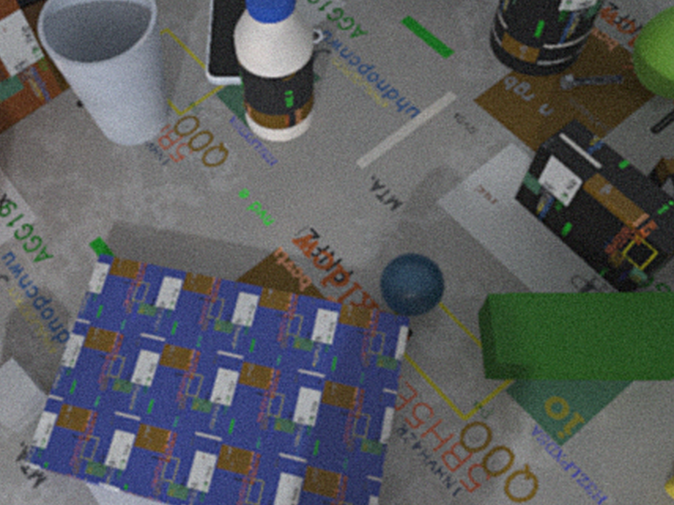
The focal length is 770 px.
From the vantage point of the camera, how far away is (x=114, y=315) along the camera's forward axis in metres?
0.484

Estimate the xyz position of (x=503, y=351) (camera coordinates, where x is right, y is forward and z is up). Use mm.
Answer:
(92, 461, -56)

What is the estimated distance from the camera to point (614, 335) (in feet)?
1.530

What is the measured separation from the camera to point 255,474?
0.448 meters

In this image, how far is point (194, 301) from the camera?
0.490 m

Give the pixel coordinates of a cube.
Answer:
(13, 395)

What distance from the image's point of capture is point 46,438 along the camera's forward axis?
17.76 inches

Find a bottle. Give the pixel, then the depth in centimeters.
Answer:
[274,58], 47.5 centimeters

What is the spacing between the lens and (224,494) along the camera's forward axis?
0.442 meters

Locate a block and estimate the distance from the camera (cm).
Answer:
[585, 335], 46.6 cm

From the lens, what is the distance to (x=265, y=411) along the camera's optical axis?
463 mm

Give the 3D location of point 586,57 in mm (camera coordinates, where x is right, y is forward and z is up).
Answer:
(179, 591, 143)

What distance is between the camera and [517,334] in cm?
46.5
